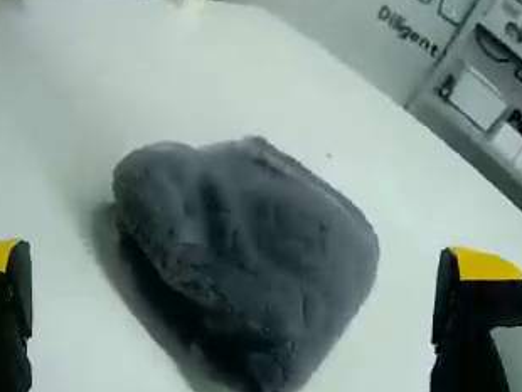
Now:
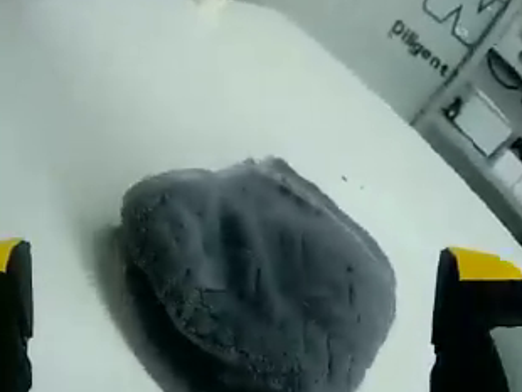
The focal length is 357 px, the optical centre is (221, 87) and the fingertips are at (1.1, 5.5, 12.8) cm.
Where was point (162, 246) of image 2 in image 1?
[147, 211]
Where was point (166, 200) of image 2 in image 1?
[149, 170]
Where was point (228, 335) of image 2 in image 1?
[207, 282]
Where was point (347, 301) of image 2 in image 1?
[319, 252]
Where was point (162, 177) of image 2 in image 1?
[145, 151]
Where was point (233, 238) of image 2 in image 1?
[212, 205]
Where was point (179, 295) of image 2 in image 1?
[163, 250]
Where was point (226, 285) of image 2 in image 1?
[206, 242]
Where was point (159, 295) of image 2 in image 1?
[146, 251]
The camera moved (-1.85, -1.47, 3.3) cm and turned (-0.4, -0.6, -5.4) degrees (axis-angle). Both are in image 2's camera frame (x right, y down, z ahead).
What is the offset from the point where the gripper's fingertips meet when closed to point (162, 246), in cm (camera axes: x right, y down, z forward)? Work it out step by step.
Same point in image 1: (147, 211)
Lens distortion: too large to triangulate
Depth ≈ 16.7 cm
Right of the camera ≈ -3.0 cm
Down from the camera ≈ 8.1 cm
Offset = (right, down, depth) − fingertips = (-3.0, 8.1, 16.7) − (1.1, 5.5, 12.8) = (-4.1, 2.6, 3.9) cm
Between the fingers? no
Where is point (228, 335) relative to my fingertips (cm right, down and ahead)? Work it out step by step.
Same point in image 1: (207, 282)
Lens distortion: too large to triangulate
Depth ≈ 13.8 cm
Right of the camera ≈ 0.3 cm
Down from the camera ≈ 11.7 cm
Offset = (right, down, depth) − fingertips = (0.3, 11.7, 13.8) − (1.1, 5.5, 12.8) = (-0.8, 6.2, 1.0) cm
Between the fingers? no
